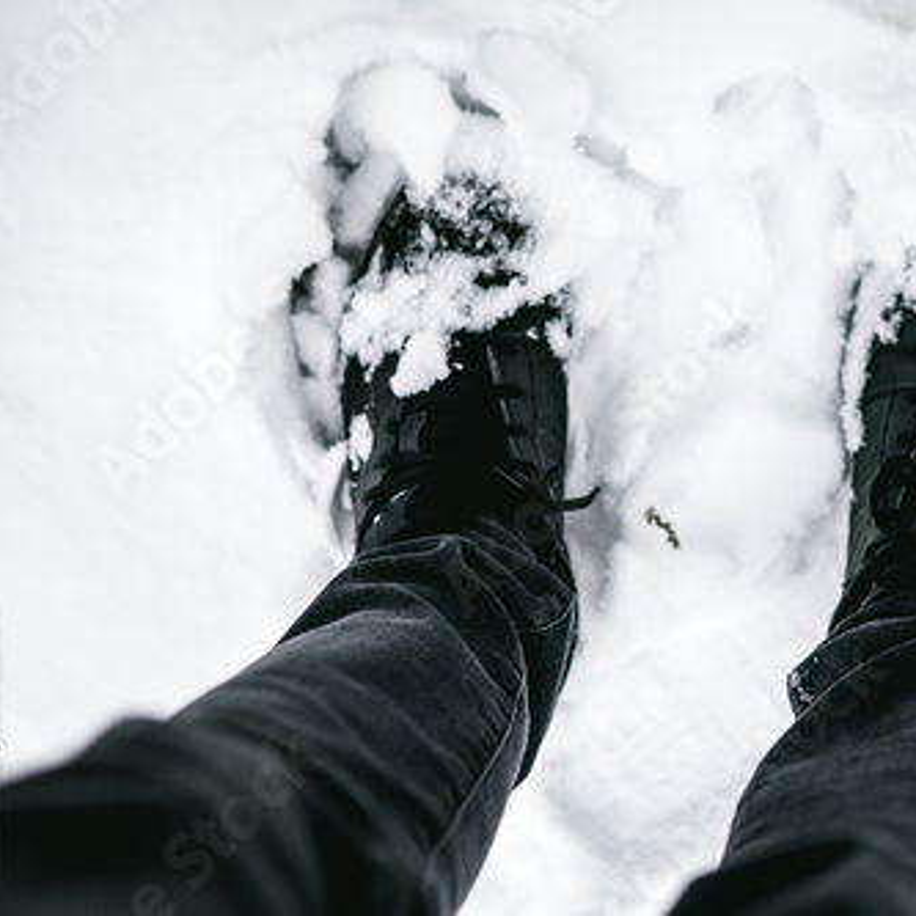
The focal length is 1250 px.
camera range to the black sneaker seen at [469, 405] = 62.4 centimetres
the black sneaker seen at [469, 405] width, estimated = 11.2 centimetres
